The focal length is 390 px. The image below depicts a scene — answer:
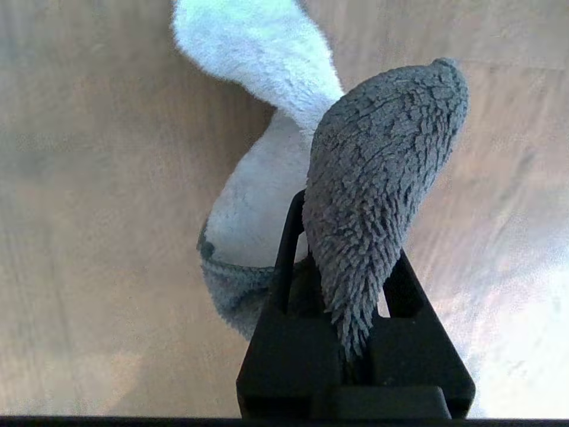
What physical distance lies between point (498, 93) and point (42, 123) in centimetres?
31.8

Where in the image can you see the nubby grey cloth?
(377, 178)

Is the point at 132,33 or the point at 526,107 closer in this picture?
the point at 132,33

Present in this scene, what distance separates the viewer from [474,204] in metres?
0.339

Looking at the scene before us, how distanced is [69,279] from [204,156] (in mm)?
116

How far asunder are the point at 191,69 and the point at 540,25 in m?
0.267

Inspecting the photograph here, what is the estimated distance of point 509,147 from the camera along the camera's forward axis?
0.327 metres

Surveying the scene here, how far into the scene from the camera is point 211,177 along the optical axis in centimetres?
25.4

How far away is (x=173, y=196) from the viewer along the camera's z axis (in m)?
0.251

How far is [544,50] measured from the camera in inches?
11.80

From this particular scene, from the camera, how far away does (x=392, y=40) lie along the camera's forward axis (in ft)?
0.840

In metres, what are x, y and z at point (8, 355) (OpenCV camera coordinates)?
(-0.182, 0.094, 0.257)

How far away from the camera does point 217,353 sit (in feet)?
1.030

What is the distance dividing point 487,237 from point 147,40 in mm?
330

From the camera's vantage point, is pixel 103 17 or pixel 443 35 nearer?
pixel 103 17

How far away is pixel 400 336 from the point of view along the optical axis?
0.263ft

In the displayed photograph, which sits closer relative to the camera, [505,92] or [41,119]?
[41,119]

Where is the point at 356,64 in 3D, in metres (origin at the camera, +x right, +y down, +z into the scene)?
(0.048, -0.098, 0.255)
